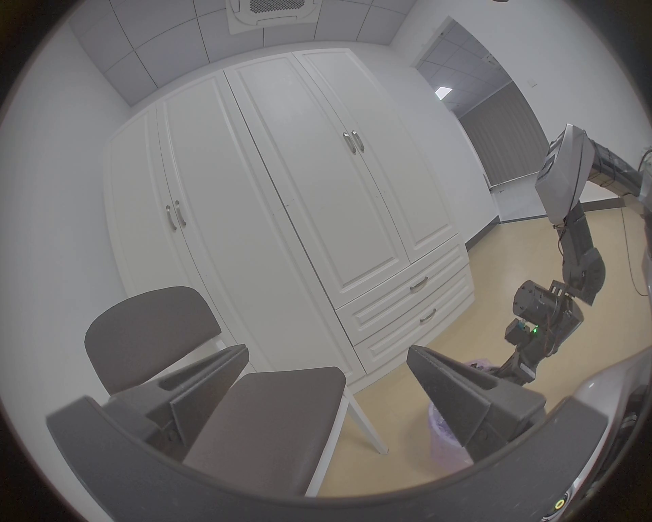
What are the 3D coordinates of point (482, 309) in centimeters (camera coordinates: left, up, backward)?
(-89.0, -26.9, -77.4)

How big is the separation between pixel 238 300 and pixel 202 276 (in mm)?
162

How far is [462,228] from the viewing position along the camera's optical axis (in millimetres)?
1532

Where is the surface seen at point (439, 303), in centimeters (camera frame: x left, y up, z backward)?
(-58.5, -21.7, -79.3)

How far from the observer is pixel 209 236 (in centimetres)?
57.7

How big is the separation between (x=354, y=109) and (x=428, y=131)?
1.42 m

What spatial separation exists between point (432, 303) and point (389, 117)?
98.1 centimetres

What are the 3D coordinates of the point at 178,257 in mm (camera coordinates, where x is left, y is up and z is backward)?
(560, 16, -551)

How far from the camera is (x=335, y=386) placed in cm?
31.1

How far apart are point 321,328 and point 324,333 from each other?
0.03 meters

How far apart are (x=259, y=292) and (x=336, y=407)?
466 mm

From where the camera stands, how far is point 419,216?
0.76 metres

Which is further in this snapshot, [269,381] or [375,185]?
[375,185]

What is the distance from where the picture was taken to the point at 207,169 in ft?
1.85

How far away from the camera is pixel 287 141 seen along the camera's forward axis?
62.8cm

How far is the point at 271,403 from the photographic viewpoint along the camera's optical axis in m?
0.31

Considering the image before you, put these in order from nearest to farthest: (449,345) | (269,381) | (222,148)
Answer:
1. (269,381)
2. (222,148)
3. (449,345)

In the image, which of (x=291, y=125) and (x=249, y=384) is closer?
(x=249, y=384)

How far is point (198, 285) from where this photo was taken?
571 mm

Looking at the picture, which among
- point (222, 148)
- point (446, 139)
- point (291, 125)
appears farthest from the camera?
point (446, 139)

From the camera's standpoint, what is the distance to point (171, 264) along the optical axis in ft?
1.79

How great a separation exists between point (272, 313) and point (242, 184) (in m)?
0.50

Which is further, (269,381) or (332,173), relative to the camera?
(332,173)
